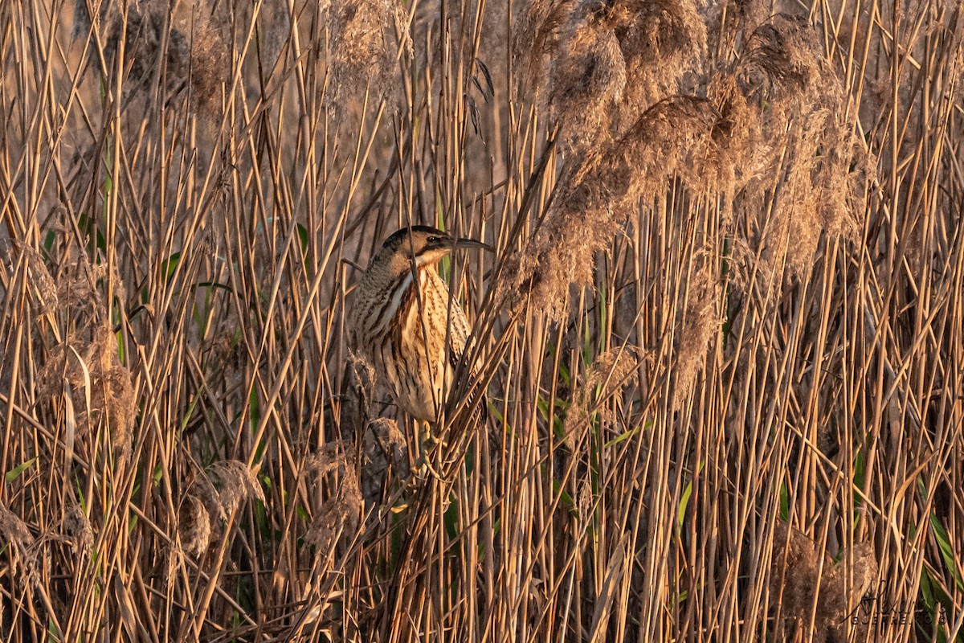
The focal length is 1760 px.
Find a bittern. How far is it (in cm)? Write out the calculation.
Pixel: (411, 318)
Endpoints: (408, 227), (414, 416)
Apparent size = sqrt((414 - 408)^2 + (416 - 227)^2) = 189 px
True size: about 27.4 cm
Depth = focal length * true size / apparent size = 1760 * 27.4 / 189 = 255.2 cm
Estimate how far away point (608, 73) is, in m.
1.632
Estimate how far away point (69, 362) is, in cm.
190.4
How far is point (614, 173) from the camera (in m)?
1.677
